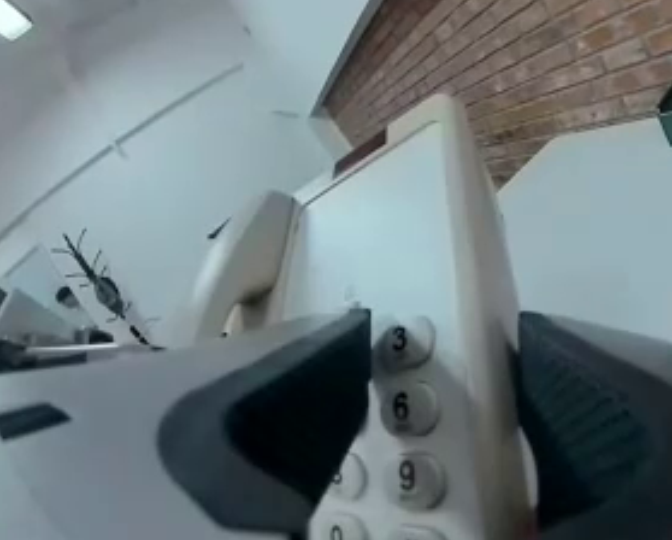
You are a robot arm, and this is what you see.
Please report the distance between the lens and the surface at x=492, y=126.
[A] 1112 mm [B] 762 mm
Answer:
A
Please report the distance between the lens and the surface at x=475, y=425.
[A] 66 mm [B] 102 mm [C] 28 mm [D] 43 mm
Answer:
B
Please report the distance between the lens and the surface at x=622, y=312.
[A] 364 mm [B] 527 mm
Answer:
A
Please report the distance between the lens and the surface at x=295, y=232.
[A] 117 mm [B] 193 mm [C] 71 mm
Answer:
B
Please report the distance between the lens and the surface at x=473, y=47.
[A] 616 mm [B] 895 mm [C] 424 mm [D] 292 mm
Answer:
B
Please report the distance between the lens and the surface at x=403, y=437.
[A] 121 mm [B] 35 mm [C] 65 mm [D] 226 mm
Answer:
A
Work out how far the surface at x=285, y=297 is from the camera's viewpoint.
[A] 108 mm [B] 184 mm
Answer:
B
From the surface at x=473, y=47, how far is the surface at x=285, y=297?
[A] 4948 mm [B] 10671 mm [C] 1064 mm [D] 2294 mm
Answer:
C
